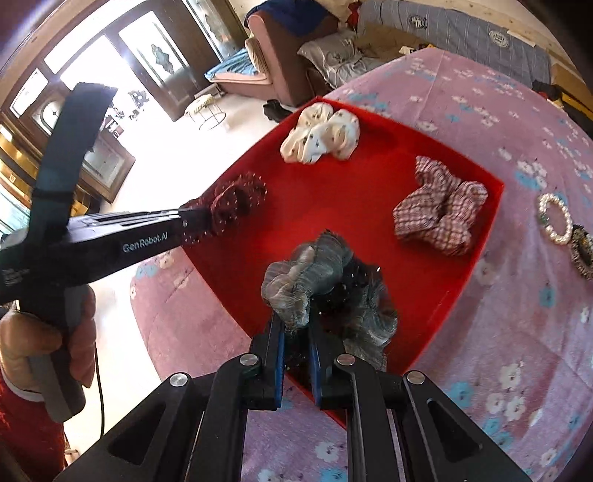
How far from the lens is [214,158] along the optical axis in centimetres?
167.8

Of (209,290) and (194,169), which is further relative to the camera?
(194,169)

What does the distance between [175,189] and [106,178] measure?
1482 millimetres

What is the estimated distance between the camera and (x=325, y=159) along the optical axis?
0.225 meters

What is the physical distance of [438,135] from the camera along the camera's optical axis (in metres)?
0.208

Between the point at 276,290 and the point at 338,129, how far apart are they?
0.533ft

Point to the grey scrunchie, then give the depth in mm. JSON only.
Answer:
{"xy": [315, 274], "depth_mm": 113}

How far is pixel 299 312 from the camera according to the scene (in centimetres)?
10.3

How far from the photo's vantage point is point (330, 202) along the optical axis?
203 millimetres

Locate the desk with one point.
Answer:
(519, 334)

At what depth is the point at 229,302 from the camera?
180mm

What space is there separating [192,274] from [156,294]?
0.188ft

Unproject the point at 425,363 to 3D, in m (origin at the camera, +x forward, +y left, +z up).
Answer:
(0.132, -0.097, -0.079)

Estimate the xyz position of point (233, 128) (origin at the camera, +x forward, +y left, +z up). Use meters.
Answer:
(1.802, 0.544, 1.160)

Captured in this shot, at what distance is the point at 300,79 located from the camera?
4.491ft

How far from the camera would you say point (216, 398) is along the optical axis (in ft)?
0.182

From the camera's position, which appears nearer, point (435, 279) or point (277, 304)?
point (277, 304)

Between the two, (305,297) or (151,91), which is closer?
(305,297)

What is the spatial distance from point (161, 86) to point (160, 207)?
2068mm
